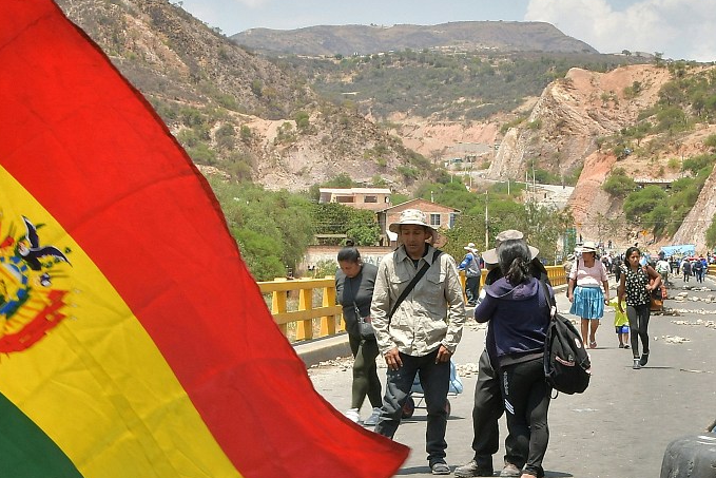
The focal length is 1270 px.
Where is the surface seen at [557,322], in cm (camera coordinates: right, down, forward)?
(138, 58, 874)

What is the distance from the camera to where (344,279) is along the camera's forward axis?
1202cm

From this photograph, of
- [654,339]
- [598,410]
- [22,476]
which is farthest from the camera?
[654,339]

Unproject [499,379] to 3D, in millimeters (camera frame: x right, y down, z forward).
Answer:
(1002, 995, 8932)

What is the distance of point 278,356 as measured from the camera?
396 centimetres

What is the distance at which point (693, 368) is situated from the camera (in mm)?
17897

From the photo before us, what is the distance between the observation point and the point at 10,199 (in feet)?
11.7

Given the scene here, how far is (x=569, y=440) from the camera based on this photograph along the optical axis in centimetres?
1077

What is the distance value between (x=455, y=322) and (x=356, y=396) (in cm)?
244

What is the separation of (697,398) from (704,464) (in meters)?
9.63

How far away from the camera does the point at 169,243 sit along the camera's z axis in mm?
3783

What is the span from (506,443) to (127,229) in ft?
18.4

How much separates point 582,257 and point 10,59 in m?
17.5

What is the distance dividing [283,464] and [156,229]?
0.79 metres

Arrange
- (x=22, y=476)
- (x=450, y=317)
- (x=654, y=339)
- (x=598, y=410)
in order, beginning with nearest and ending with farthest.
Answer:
1. (x=22, y=476)
2. (x=450, y=317)
3. (x=598, y=410)
4. (x=654, y=339)

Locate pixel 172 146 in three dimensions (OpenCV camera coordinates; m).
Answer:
(-0.55, -0.27, 3.83)

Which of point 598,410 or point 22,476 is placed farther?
point 598,410

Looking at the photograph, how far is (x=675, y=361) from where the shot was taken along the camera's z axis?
62.9ft

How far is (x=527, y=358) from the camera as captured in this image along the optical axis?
8634mm

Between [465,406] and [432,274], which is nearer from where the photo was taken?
[432,274]

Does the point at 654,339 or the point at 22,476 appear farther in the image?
the point at 654,339

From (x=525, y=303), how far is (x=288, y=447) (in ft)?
16.7

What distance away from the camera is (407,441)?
11047mm
